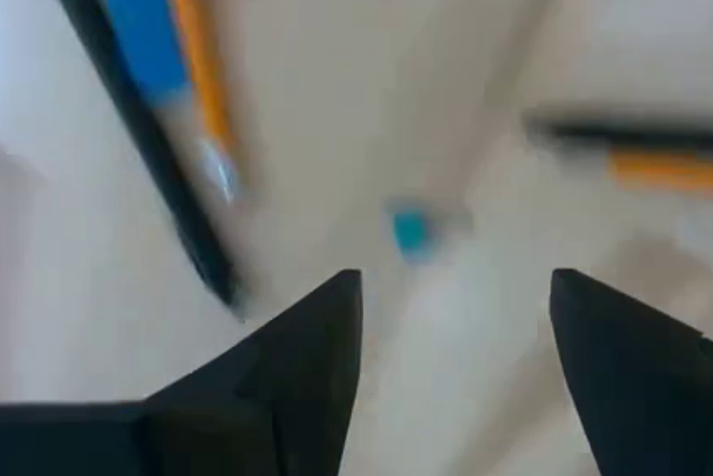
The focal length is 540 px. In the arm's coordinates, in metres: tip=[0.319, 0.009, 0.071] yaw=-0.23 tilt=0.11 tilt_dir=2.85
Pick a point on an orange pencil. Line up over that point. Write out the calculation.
Orange pencil: at (188, 37)
Going straight down, the gripper lands at: (465, 184)
Error right in the picture: about -0.086 m
Error up in the picture: about 0.047 m
Picture right, in the arm's axes = (cos(yaw), sin(yaw)) = (cos(-0.23), sin(-0.23)) = (0.974, -0.228)
Picture up, in the arm's axes = (-sin(yaw), cos(yaw)) = (0.228, 0.974)
Move = error right * picture right + error up * picture up = -0.086 * (0.974, -0.228) + 0.047 * (0.228, 0.974) = (-0.073, 0.065) m
Target = tip + move = (0.319, 0.009) + (-0.073, 0.065) = (0.246, 0.074) m
Length of the move = sqrt((-0.073)^2 + 0.065^2) = 0.098 m
Lined up before moving (within 0.02 m)? 0.098 >= 0.02, so no
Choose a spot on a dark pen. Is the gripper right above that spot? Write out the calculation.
Dark pen: at (133, 120)
Going straight down, the gripper lands at: (465, 184)
Error right in the picture: about -0.112 m
Error up in the picture: about 0.020 m
Picture right, in the arm's axes = (cos(yaw), sin(yaw)) = (cos(-0.23), sin(-0.23)) = (0.974, -0.228)
Picture up, in the arm's axes = (-sin(yaw), cos(yaw)) = (0.228, 0.974)
Move = error right * picture right + error up * picture up = -0.112 * (0.974, -0.228) + 0.020 * (0.228, 0.974) = (-0.105, 0.045) m
Target = tip + move = (0.319, 0.009) + (-0.105, 0.045) = (0.214, 0.054) m
Length of the move = sqrt((-0.105)^2 + 0.045^2) = 0.114 m
Lined up (within 0.02 m)? 0.114 >= 0.02, so no
